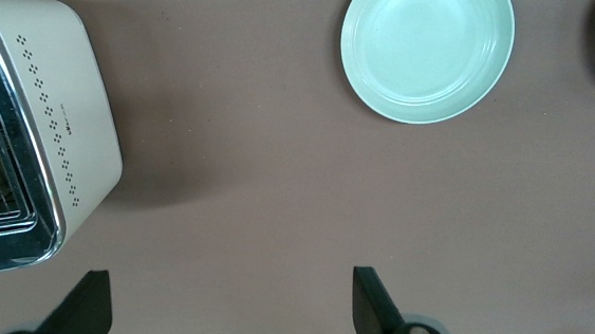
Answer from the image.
1. closest to fingertips? the pale mint-green plate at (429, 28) / the toaster
The toaster.
